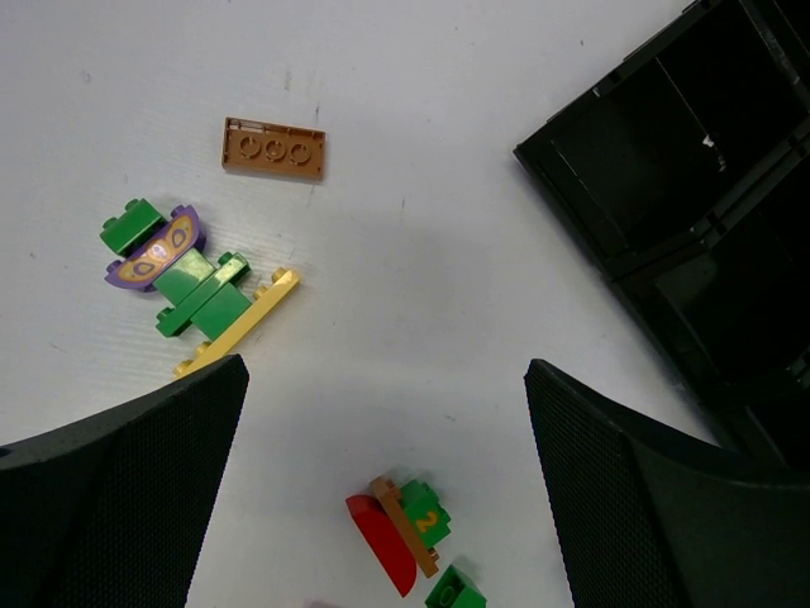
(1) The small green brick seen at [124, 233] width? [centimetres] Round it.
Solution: 2 centimetres
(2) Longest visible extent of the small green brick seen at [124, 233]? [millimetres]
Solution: 32 millimetres
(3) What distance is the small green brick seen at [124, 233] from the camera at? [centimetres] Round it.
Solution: 27 centimetres
